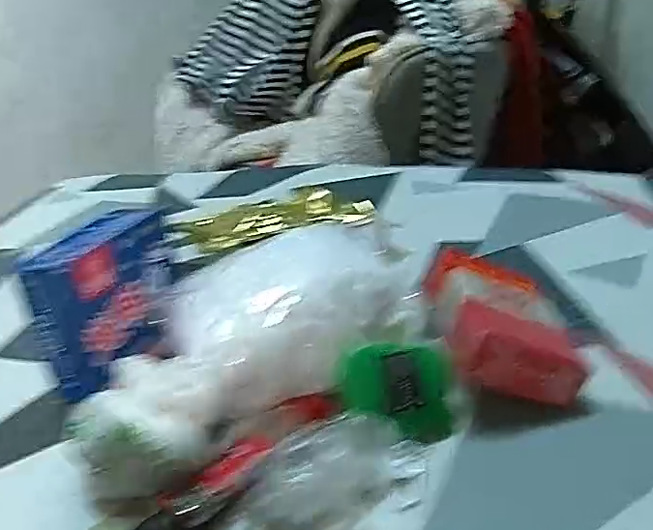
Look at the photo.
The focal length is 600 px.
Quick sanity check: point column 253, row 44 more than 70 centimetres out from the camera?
yep
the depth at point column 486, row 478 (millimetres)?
209 millimetres, roughly.
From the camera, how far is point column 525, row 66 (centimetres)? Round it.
94 centimetres.
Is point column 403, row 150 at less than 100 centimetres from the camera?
yep
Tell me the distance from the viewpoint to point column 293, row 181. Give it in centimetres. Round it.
About 63 centimetres from the camera.
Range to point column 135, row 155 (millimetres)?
It's roughly 1225 millimetres from the lens.
